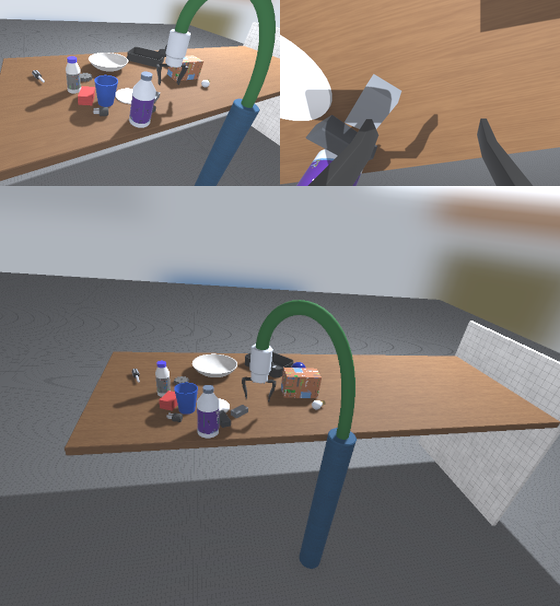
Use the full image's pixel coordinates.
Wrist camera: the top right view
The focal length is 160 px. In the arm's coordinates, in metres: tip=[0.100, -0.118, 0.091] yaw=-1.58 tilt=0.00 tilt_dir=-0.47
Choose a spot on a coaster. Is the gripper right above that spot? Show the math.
Coaster: pixel (286, 78)
Going straight down, the gripper lands at: (430, 86)
Offset right in the picture ~ -0.126 m
Offset up in the picture ~ 0.011 m
Picture right, in the arm's axes = (cos(yaw), sin(yaw)) = (cos(-1.58), sin(-1.58)) = (-0.009, -1.000)
Picture up, in the arm's axes = (-sin(yaw), cos(yaw)) = (1.000, -0.009)
Move = offset right * picture right + offset up * picture up = -0.126 * (-0.009, -1.000) + 0.011 * (1.000, -0.009) = (0.012, 0.126) m
New position = tip + move = (0.100, -0.118) + (0.012, 0.126) = (0.112, 0.008) m
Length of the move = sqrt(0.012**2 + 0.126**2) = 0.127 m
Lined up (within 0.02 m)? 0.127 >= 0.02, so no
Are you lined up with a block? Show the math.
Block: pixel (374, 102)
Going straight down, the gripper lands at: (430, 86)
Offset right in the picture ~ -0.049 m
Offset up in the picture ~ -0.004 m
Picture right, in the arm's axes = (cos(yaw), sin(yaw)) = (cos(-1.58), sin(-1.58)) = (-0.009, -1.000)
Picture up, in the arm's axes = (-sin(yaw), cos(yaw)) = (1.000, -0.009)
Move = offset right * picture right + offset up * picture up = -0.049 * (-0.009, -1.000) + (-0.004) * (1.000, -0.009) = (-0.004, 0.049) m
New position = tip + move = (0.100, -0.118) + (-0.004, 0.049) = (0.096, -0.069) m
Length of the move = sqrt((-0.004)**2 + 0.049**2) = 0.049 m
Lined up (within 0.02 m)? 0.049 >= 0.02, so no
